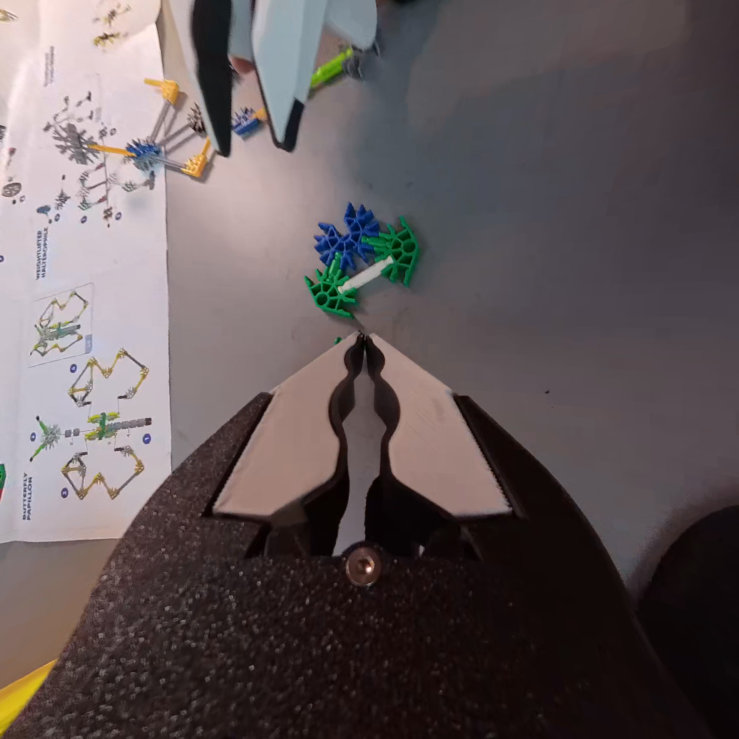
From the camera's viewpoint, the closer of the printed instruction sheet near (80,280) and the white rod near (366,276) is the white rod.
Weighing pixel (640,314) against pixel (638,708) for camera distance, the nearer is pixel (638,708).
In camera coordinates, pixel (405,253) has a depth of 15.9 centimeters.
